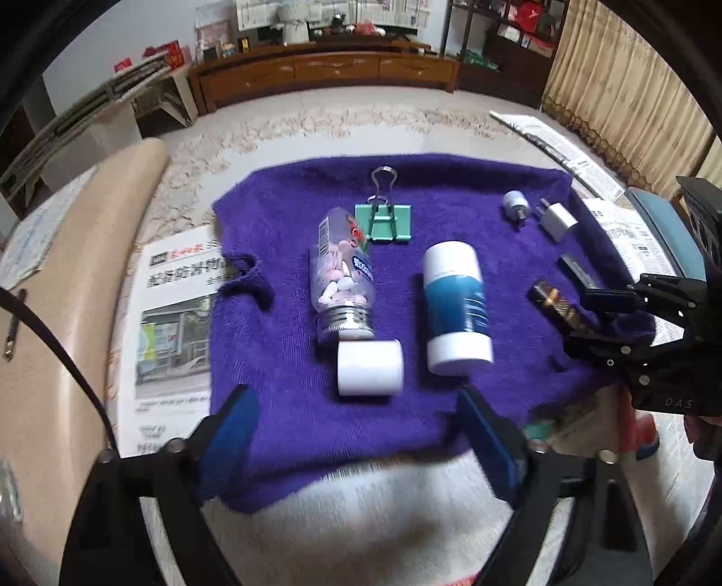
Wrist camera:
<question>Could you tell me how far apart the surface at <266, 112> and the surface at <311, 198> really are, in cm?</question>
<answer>150.1 centimetres</answer>
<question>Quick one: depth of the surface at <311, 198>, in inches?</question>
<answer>8.1 inches</answer>
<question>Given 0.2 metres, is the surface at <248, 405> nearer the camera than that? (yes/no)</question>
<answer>yes</answer>
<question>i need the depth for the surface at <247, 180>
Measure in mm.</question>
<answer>183 millimetres</answer>
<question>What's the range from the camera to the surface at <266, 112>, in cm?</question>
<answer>119.0 centimetres</answer>
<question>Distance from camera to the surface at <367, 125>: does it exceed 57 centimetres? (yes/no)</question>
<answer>no</answer>
